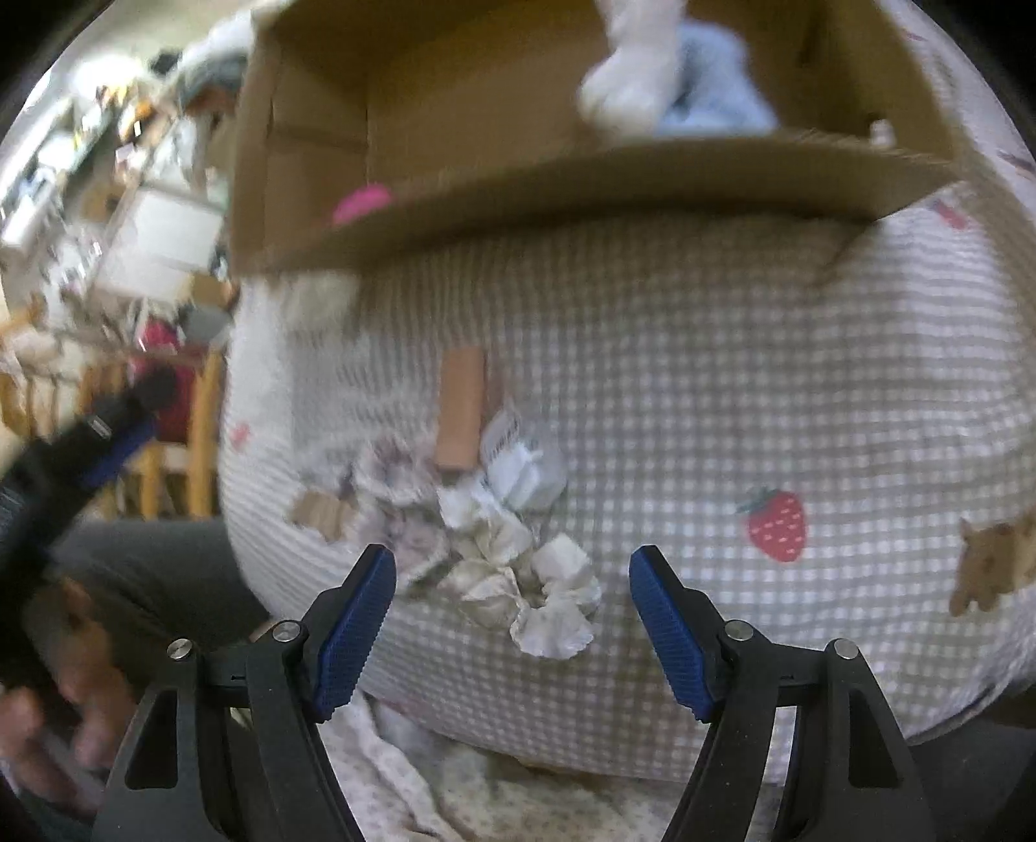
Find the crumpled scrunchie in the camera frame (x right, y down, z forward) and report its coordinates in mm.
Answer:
(-7, 31, 121)
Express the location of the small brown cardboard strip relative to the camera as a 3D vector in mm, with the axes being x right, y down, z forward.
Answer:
(-22, -17, 160)
